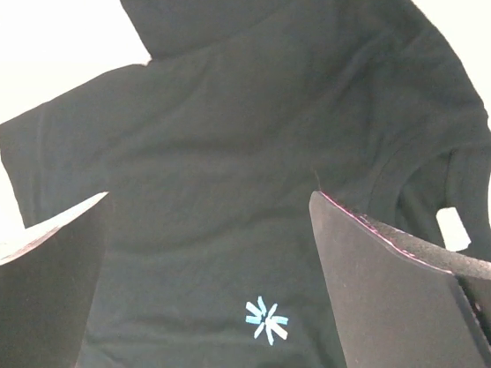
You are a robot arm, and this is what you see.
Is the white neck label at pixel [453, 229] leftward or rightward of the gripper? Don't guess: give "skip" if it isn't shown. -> right
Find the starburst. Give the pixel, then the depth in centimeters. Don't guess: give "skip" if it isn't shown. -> [266, 321], 39 centimetres
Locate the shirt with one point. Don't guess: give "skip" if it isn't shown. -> [264, 139]
